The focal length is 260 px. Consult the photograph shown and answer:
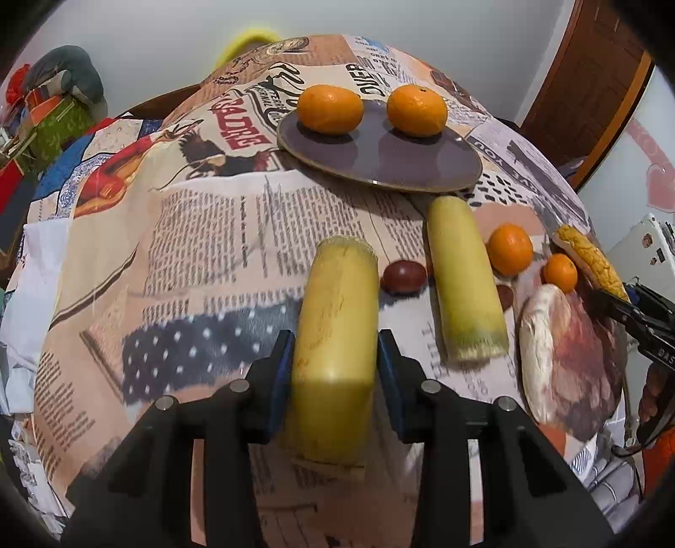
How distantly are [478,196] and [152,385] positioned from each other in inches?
10.95

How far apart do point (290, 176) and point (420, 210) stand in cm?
10.3

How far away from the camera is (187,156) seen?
0.18 m

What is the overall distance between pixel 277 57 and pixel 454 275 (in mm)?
503

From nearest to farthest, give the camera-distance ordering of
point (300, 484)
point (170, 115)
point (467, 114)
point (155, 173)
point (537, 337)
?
point (300, 484) < point (537, 337) < point (155, 173) < point (467, 114) < point (170, 115)

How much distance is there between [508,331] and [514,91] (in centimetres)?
236.1

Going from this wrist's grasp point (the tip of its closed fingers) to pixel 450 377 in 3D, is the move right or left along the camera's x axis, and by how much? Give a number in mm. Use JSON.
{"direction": "right", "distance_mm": 60}

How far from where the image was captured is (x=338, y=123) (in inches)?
8.05

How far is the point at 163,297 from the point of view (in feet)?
0.40

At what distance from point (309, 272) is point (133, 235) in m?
0.15

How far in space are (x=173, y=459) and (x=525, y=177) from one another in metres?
0.38

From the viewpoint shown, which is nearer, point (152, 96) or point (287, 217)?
point (287, 217)

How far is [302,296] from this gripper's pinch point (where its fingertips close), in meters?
0.03

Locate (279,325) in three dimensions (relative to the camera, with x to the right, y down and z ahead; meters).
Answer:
(-0.029, 0.027, 0.126)

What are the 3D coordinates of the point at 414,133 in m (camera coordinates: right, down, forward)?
(0.080, -0.145, 0.235)

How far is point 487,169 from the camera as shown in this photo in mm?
228

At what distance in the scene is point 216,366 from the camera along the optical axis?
0.354ft

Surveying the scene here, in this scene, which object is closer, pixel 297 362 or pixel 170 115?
pixel 297 362

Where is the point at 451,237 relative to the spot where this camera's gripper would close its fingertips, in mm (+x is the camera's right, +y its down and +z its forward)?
(69, -55, 15)

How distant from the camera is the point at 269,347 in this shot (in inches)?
4.67

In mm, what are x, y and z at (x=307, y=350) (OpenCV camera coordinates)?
(-12, 31, 98)

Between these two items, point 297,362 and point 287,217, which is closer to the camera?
point 297,362

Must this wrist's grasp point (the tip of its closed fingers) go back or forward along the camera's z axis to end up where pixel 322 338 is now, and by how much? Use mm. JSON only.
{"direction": "back", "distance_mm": 31}

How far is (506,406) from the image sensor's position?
6.1cm

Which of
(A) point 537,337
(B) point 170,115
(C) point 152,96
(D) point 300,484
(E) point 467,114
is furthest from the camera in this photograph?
(C) point 152,96

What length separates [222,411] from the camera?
6.3 centimetres

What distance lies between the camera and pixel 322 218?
167 mm
